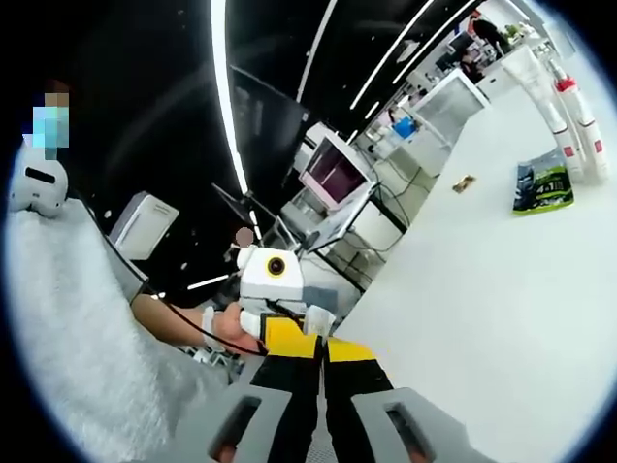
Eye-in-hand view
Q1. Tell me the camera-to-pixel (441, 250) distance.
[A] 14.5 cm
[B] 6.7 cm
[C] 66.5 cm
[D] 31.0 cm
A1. [D] 31.0 cm

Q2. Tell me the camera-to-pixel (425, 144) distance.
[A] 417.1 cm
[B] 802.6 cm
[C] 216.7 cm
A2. [C] 216.7 cm

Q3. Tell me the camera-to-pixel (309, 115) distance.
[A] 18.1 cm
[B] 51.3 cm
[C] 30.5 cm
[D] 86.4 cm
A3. [B] 51.3 cm

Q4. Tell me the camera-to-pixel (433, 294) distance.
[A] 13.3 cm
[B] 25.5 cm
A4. [B] 25.5 cm

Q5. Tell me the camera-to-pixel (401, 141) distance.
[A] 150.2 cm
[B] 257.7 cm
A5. [B] 257.7 cm

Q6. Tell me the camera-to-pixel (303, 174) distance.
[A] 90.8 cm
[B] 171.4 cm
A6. [A] 90.8 cm

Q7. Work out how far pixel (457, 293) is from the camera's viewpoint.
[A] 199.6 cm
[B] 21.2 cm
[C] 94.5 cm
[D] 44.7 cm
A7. [B] 21.2 cm

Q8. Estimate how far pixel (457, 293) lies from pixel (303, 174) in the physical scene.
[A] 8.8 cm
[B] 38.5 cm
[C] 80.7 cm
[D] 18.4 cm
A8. [C] 80.7 cm

